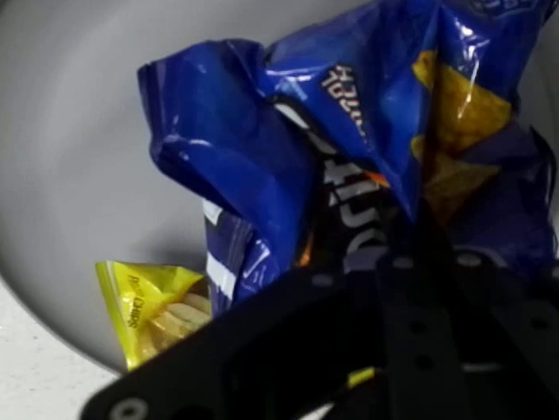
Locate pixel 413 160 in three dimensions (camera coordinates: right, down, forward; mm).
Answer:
(32, -12, 135)

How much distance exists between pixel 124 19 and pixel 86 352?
177 millimetres

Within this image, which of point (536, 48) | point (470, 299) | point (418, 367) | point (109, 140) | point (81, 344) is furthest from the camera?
point (81, 344)

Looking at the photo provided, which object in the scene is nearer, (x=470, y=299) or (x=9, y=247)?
(x=470, y=299)

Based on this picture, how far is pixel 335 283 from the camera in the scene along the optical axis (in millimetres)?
118

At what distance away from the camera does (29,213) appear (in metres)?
0.28

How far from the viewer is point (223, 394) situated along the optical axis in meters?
0.09

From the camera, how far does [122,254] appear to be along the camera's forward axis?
0.30m

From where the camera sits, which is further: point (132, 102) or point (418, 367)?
point (132, 102)

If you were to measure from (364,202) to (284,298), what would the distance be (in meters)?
0.04

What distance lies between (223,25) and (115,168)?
0.09 metres

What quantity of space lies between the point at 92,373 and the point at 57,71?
0.607ft

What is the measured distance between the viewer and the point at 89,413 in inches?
3.49

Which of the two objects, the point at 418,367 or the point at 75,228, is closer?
the point at 418,367

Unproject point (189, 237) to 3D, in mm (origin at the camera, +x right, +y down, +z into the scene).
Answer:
(-44, 13, 288)

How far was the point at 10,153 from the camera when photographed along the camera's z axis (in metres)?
0.26

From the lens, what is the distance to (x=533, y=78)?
234 mm

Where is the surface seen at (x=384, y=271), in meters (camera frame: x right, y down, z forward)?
(0.022, 0.012, 0.119)

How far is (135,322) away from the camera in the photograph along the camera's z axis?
27.9 centimetres

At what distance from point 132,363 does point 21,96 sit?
5.41 inches

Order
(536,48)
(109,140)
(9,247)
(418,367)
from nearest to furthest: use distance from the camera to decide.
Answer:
1. (418,367)
2. (536,48)
3. (109,140)
4. (9,247)

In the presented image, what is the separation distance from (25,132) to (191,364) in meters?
0.20

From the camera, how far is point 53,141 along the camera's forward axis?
264 mm
